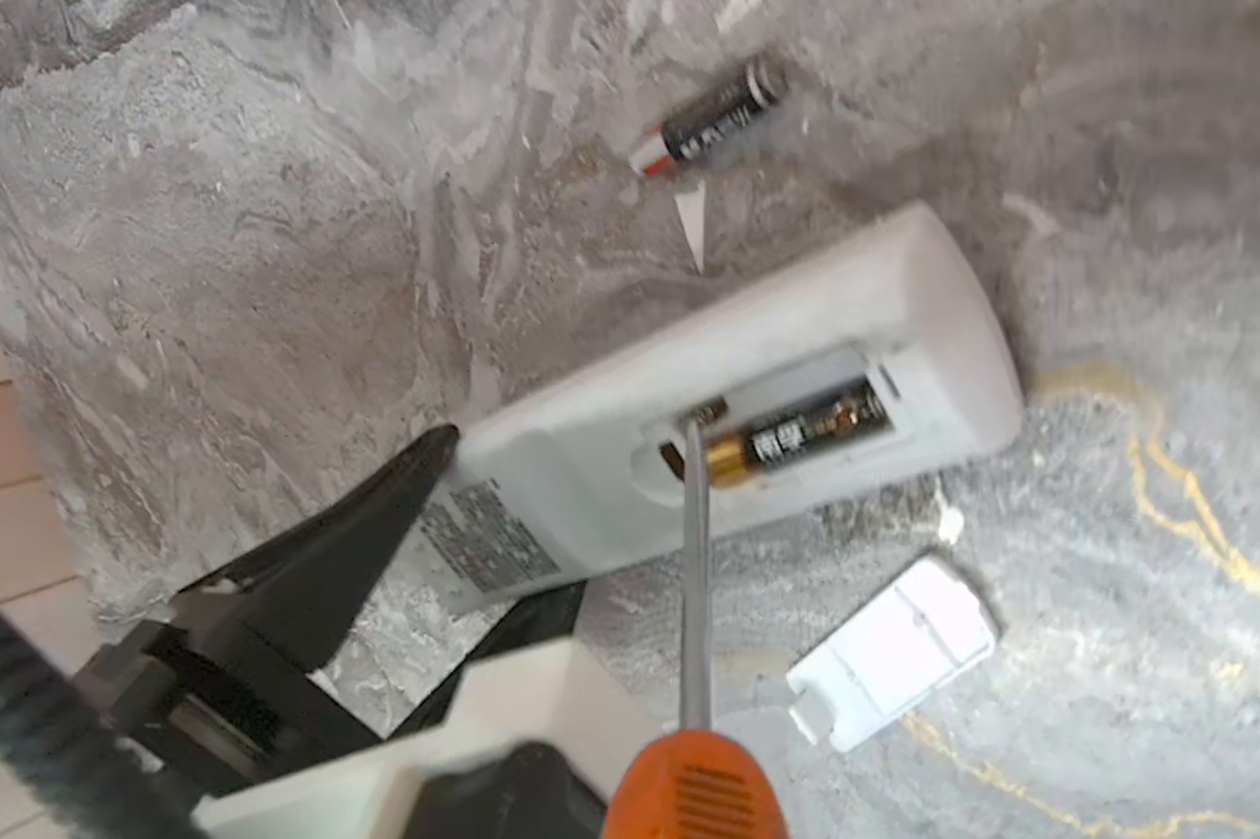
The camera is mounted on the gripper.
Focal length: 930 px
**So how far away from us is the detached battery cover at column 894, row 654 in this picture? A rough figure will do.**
23 centimeters.

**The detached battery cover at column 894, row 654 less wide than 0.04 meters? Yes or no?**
Yes.

